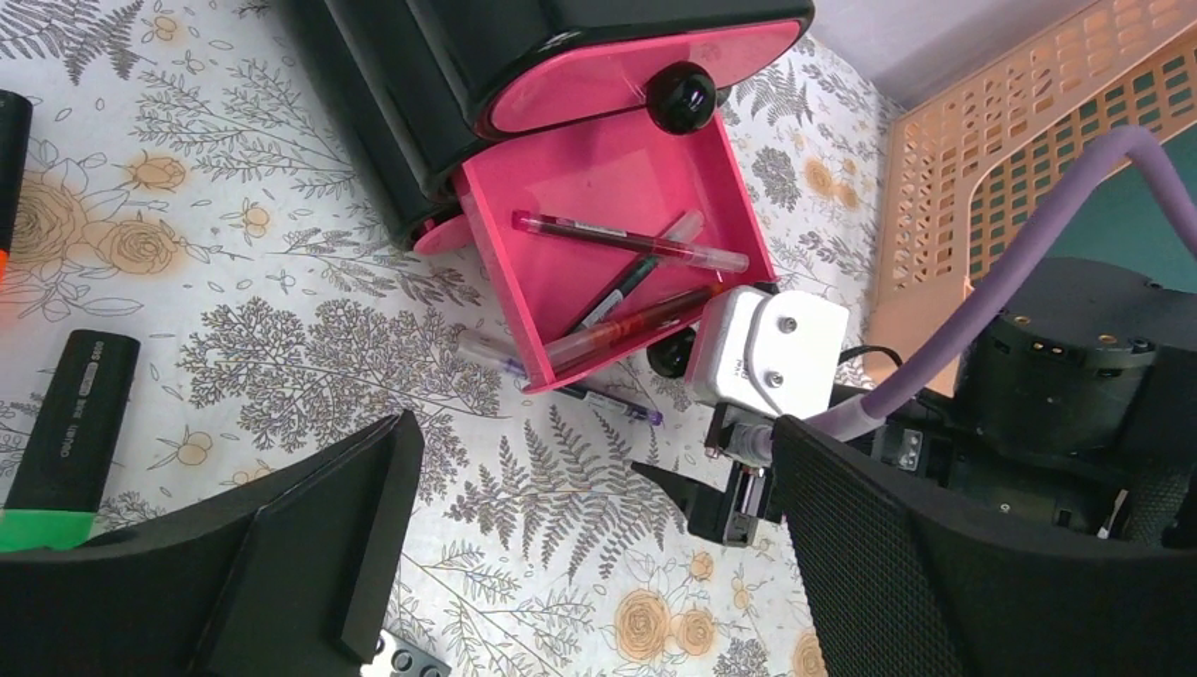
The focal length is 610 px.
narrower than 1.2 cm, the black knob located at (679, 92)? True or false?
false

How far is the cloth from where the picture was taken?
29.0 cm

